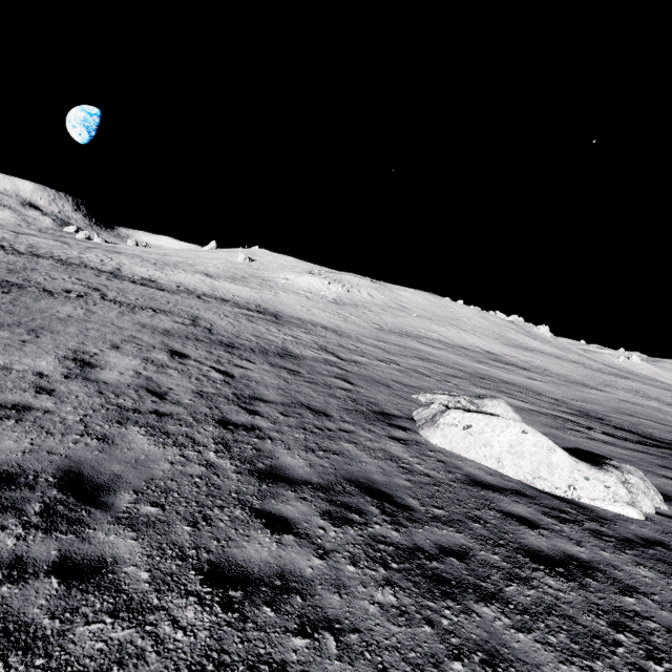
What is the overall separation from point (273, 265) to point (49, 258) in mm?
46774

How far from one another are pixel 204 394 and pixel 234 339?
8.07 metres

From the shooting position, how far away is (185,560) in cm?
333

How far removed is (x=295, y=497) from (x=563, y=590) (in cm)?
347

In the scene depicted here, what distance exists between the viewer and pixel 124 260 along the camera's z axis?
46594mm

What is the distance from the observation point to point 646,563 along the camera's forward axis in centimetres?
494

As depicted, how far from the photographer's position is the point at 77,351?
960cm

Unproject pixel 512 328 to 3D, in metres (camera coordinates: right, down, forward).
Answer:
(38.11, -1.70, 72.38)

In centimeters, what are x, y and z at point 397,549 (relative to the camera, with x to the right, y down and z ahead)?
(76, 264, 414)

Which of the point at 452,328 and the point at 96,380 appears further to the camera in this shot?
the point at 452,328

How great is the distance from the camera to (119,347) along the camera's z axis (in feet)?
35.9

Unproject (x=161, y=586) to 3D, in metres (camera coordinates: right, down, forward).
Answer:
(-1.55, 2.22, 2.98)

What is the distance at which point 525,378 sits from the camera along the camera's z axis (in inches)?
1164

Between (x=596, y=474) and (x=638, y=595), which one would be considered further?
(x=596, y=474)

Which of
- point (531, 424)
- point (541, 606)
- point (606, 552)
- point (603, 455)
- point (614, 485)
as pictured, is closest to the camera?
point (541, 606)

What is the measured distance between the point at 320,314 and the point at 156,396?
32.8 meters

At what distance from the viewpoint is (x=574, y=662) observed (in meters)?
3.04

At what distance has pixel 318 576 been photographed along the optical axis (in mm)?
3449

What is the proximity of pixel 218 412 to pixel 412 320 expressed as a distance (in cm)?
4540

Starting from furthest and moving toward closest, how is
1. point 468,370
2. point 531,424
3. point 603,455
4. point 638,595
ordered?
point 468,370
point 531,424
point 603,455
point 638,595

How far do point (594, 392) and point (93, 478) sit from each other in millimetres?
39089

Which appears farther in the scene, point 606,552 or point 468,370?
point 468,370

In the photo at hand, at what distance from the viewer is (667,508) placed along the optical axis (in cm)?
730
